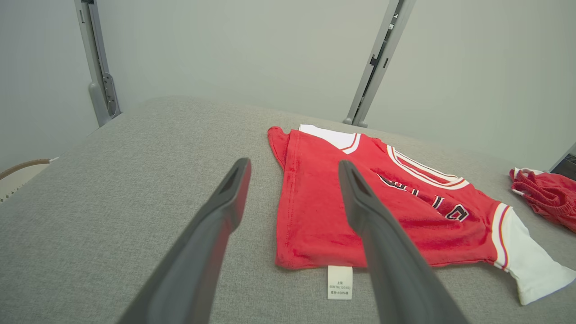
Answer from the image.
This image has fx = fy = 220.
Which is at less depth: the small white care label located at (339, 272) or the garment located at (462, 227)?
The small white care label

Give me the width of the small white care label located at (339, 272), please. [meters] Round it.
0.03 m

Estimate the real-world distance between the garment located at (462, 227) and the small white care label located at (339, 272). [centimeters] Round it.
19 cm

